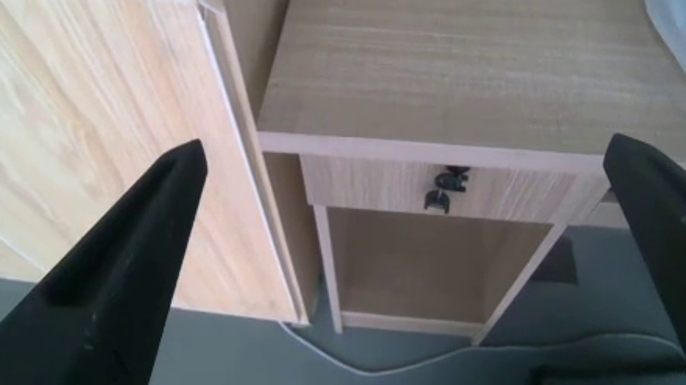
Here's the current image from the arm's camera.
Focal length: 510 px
- which one is more distant the spot at pixel (256, 349) or the key @ (443, 181)
- the spot at pixel (256, 349)
- Camera-to-spot at pixel (194, 72) range? No need to be exact.
- ~41 centimeters
- At what distance from the camera does the spot at pixel (647, 354) appear? No need to be exact.
- ~101 centimeters
- Using depth, how far is the spot at pixel (560, 39) from the key @ (443, 181)? No need to be exact.
- ~18 centimeters
- Estimate the distance that separates the spot at pixel (194, 72) and the spot at pixel (563, 158). No need to be exact.
- ~30 centimeters
- I'd like the distance from the camera to the spot at pixel (563, 158). No need to be exact.
- ~41 centimeters
- Tell me how far into the scene the spot at pixel (512, 141) sits, measured from the camera. No need to be exact.
- ~41 centimeters
